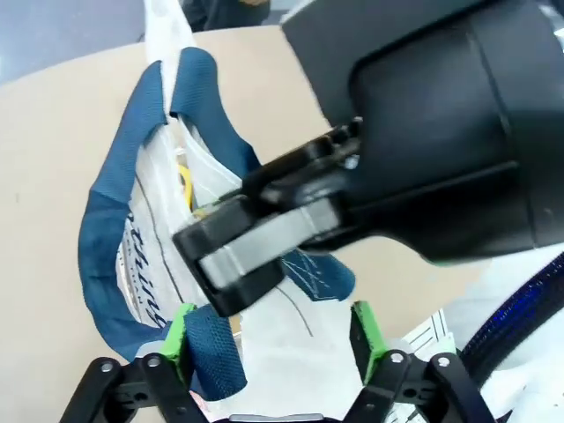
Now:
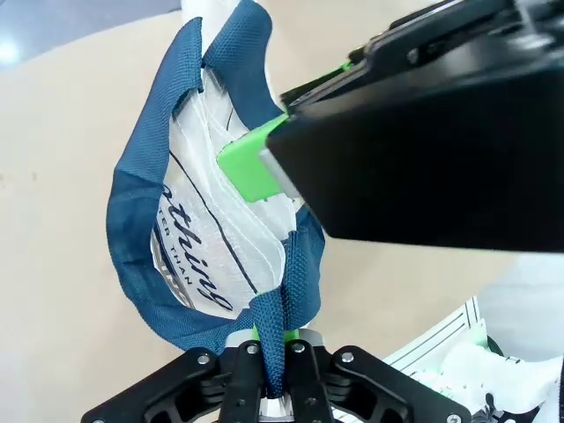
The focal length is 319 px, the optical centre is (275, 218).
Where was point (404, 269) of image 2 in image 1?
[366, 287]
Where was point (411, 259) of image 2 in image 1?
[373, 278]
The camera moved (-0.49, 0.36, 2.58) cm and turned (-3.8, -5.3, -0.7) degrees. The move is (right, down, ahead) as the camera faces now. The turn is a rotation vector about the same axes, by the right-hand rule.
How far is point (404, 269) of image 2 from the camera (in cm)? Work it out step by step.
Match in image 1: (366, 287)
Lens distortion: too large to triangulate
Depth: about 44.4 cm
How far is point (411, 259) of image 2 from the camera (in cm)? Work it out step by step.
Match in image 1: (373, 278)
Lens distortion: too large to triangulate
Depth: about 44.9 cm
